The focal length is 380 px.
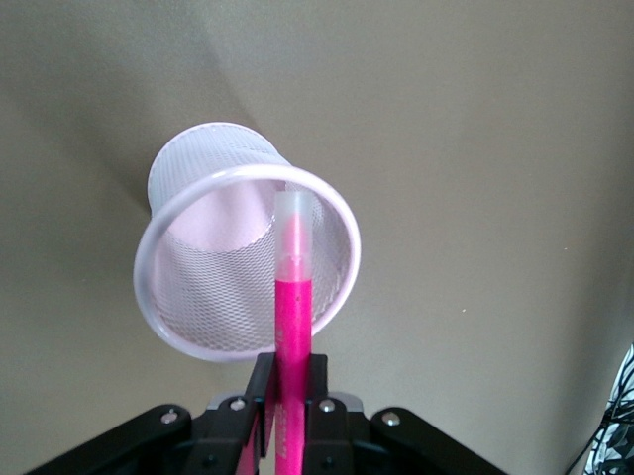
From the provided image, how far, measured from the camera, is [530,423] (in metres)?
0.568

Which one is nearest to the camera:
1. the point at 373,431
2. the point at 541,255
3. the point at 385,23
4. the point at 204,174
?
the point at 373,431

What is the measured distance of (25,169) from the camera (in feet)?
0.622

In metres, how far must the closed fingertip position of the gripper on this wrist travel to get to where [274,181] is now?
0.122

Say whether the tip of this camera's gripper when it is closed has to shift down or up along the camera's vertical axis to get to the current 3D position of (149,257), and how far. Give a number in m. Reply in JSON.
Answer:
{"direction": "up", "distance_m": 0.053}

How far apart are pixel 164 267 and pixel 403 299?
21.9 centimetres

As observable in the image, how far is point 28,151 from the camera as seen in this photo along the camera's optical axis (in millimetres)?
187

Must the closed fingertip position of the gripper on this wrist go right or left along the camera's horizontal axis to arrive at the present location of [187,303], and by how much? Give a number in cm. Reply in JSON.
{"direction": "left", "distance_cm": 5.3}

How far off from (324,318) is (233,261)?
0.086 m

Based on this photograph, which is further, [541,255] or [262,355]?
[541,255]

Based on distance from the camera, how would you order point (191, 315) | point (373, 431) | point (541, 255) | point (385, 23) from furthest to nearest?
point (541, 255) > point (385, 23) > point (191, 315) > point (373, 431)

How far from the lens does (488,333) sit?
1.368 ft

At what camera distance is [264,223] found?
9.90 inches

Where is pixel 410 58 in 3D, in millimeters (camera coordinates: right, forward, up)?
(58, 242, 115)

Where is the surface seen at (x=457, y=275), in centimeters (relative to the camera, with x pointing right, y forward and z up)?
(12.7, 35.2, -3.4)

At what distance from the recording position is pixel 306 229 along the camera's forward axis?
5.55 inches

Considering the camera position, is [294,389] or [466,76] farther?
[466,76]

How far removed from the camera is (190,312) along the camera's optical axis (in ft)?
0.591

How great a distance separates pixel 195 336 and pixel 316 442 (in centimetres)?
9.0

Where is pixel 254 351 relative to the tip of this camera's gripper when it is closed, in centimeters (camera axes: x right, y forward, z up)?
(-1.9, 1.1, 0.8)

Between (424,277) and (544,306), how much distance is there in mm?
197

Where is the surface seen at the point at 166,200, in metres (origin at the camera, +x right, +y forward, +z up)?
(-0.055, 0.137, 0.014)

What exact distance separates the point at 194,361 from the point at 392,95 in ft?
0.766

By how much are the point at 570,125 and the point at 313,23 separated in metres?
0.245

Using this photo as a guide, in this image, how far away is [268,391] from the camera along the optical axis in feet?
0.448

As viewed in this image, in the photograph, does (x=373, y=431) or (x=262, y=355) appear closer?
(x=373, y=431)

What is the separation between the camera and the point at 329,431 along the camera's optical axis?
0.343 feet
